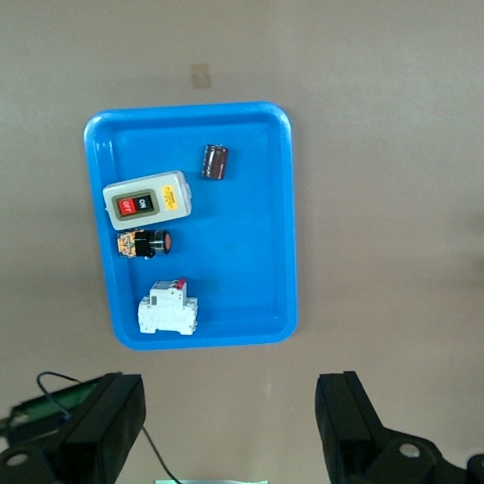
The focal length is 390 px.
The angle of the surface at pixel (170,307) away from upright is 88°.
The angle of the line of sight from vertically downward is 14°.
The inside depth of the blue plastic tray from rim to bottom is 3.1 cm.
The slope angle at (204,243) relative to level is 0°.
